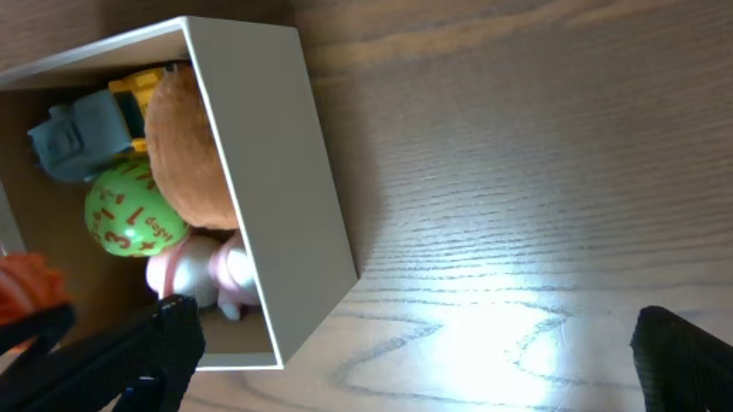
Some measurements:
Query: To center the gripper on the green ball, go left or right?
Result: left
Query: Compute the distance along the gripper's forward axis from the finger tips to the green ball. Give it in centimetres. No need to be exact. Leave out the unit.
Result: 18
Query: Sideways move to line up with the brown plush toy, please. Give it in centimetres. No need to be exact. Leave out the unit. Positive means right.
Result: -13
